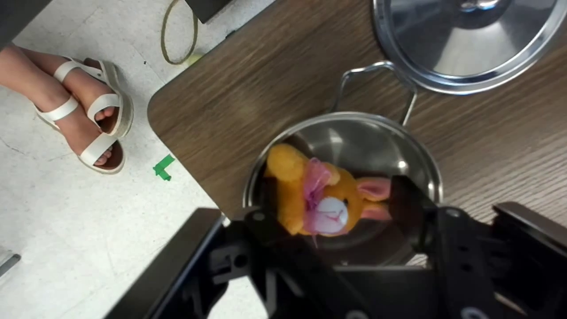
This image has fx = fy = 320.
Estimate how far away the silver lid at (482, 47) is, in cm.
15.0
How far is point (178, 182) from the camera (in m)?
0.956
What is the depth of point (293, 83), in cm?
16.6
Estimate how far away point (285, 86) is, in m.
0.167
